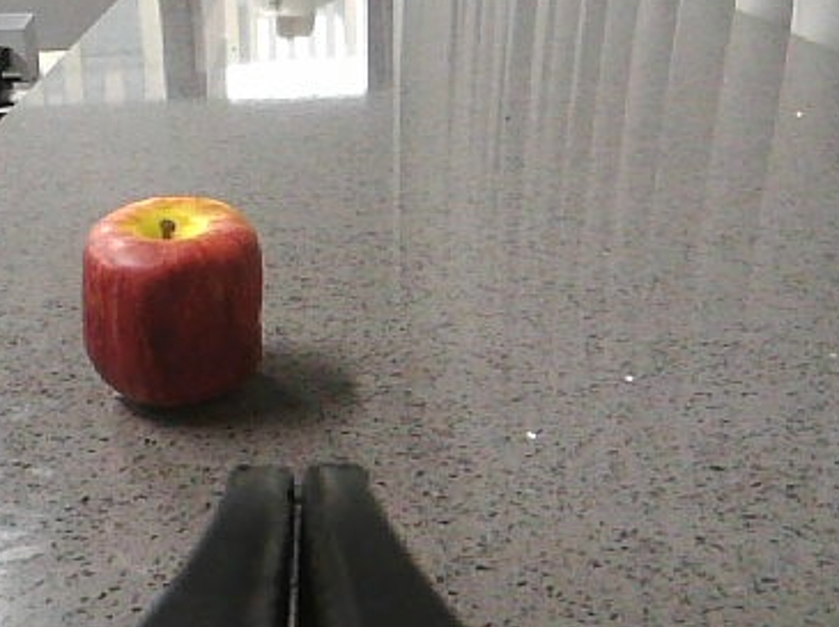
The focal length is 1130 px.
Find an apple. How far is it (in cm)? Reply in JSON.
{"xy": [175, 304], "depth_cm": 38.0}
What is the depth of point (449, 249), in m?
0.546
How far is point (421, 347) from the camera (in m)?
0.444
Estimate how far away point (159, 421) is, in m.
0.400
